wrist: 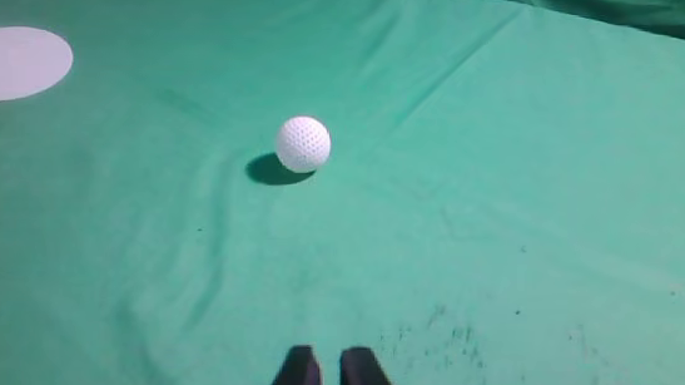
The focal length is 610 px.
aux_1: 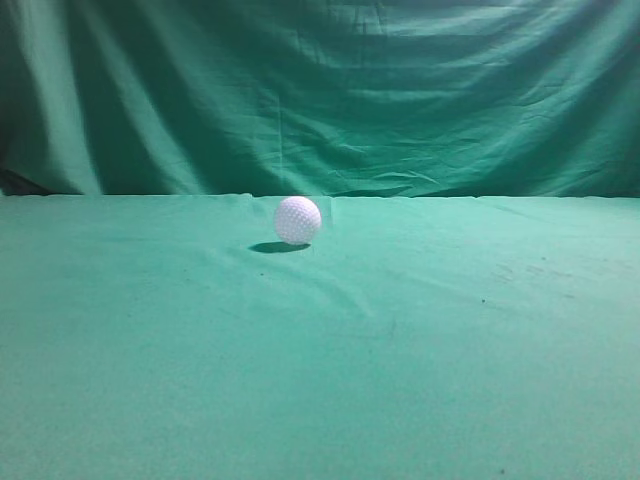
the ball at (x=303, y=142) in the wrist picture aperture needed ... 4cm
